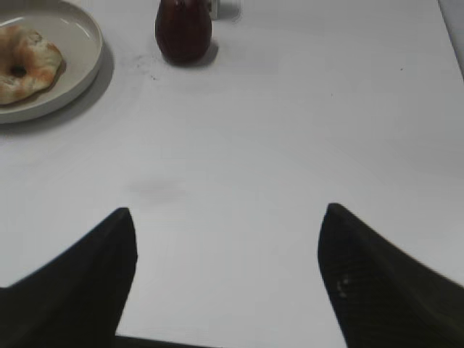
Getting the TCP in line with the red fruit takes 51 millimetres to the left and 37 millimetres up.
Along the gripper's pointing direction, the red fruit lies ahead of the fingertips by 376 millimetres.
